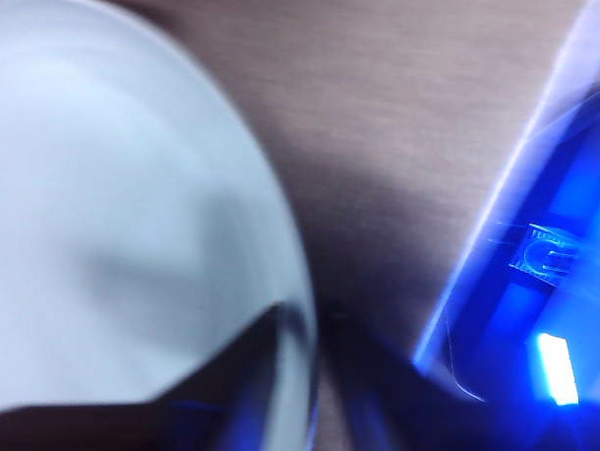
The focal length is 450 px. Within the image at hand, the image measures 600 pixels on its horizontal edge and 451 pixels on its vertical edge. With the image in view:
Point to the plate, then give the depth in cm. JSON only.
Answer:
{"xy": [110, 207], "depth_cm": 14.8}

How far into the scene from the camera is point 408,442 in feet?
0.22

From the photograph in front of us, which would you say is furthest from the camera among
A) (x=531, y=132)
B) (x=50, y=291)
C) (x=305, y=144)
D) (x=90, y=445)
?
(x=50, y=291)

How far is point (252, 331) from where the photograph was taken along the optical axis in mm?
109

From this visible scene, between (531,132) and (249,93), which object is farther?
(249,93)

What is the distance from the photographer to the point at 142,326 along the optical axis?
0.15 metres

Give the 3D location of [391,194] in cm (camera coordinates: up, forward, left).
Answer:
(0.9, 12.6, -2.6)

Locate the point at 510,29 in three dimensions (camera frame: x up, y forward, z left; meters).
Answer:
(0.050, 0.114, -0.054)

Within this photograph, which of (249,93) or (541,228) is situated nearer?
(541,228)

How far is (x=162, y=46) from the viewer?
0.14 meters

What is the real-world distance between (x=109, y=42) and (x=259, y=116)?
5.4 cm

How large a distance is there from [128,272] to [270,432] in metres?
0.07

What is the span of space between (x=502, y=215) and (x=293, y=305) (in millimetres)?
63

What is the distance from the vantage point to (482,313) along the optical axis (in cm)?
11.9

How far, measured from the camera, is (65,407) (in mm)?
63

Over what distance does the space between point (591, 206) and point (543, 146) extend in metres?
0.02

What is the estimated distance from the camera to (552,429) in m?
0.06

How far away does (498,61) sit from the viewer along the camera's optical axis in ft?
0.38
